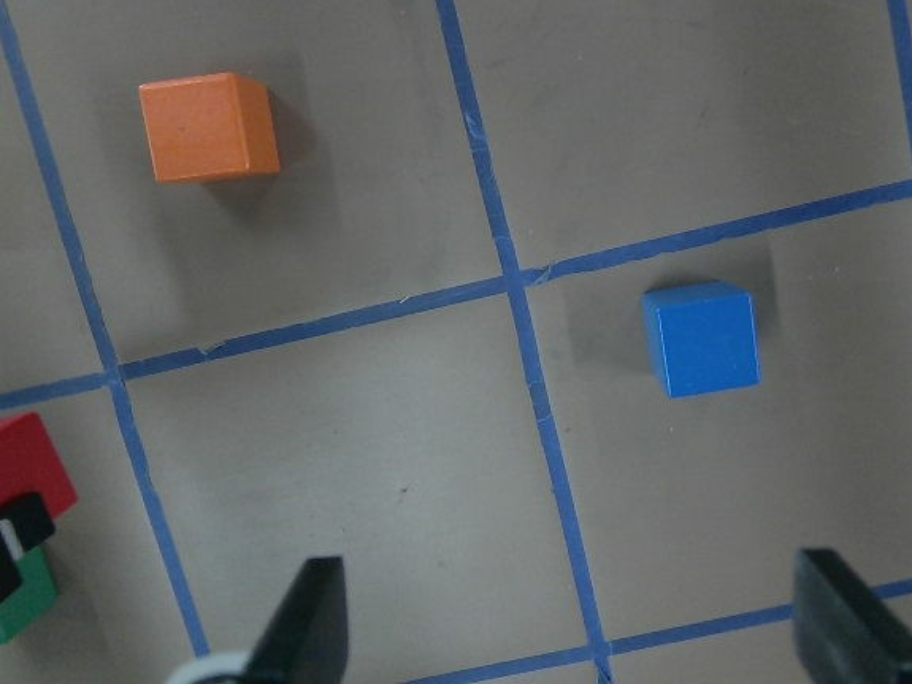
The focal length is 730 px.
<question>If a reach ended at the red block near (29, 462) instead of the blue block near (700, 326), which way must the arm go to fix it, left or right?</question>
<answer>right</answer>
<question>After rotating the frame by 180°, which direction from the red block near (29, 462), right or left, would you look to find the blue block near (700, 326)?</question>
<answer>left</answer>
<question>If a spotlight crossed the photo starting at the right edge, would it light the green block near (37, 595) after or before lighting the centre?</question>
<answer>after</answer>
<question>If this photo were flipped upside down, would the blue block near (700, 326) appear above the green block near (37, 595)?</question>
<answer>no</answer>
